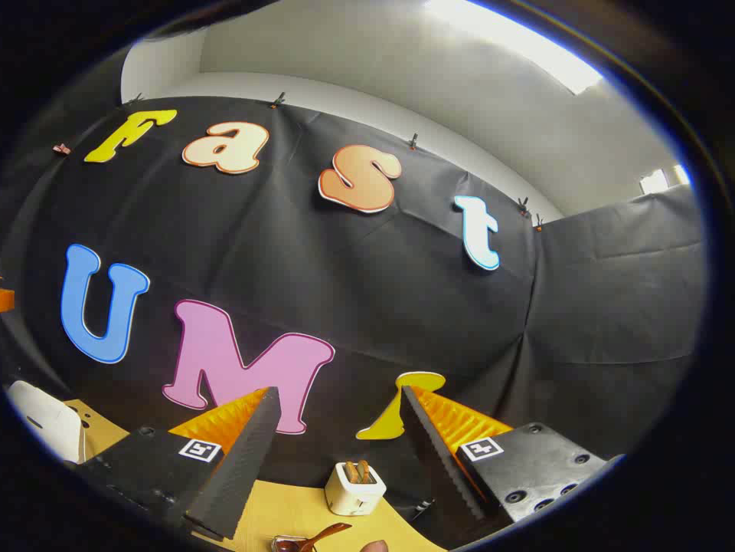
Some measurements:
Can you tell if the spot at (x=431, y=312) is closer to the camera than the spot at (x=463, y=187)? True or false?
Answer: True
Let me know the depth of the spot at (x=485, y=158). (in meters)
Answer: 2.294 m
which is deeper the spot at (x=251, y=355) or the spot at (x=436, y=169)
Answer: The spot at (x=436, y=169)
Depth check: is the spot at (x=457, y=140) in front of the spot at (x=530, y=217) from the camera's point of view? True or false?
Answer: False
